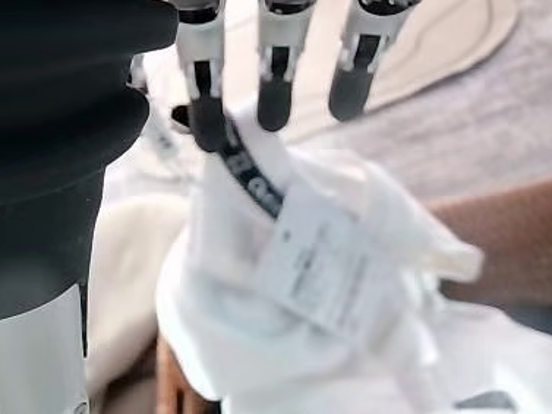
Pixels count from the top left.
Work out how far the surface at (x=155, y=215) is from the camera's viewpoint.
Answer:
455 millimetres
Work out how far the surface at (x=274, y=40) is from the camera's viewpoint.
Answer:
142 millimetres
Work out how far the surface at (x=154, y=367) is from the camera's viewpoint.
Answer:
370 millimetres
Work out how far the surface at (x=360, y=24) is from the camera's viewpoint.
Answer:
142 millimetres
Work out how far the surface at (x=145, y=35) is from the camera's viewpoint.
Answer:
62 millimetres
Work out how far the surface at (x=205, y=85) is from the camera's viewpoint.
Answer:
146 millimetres
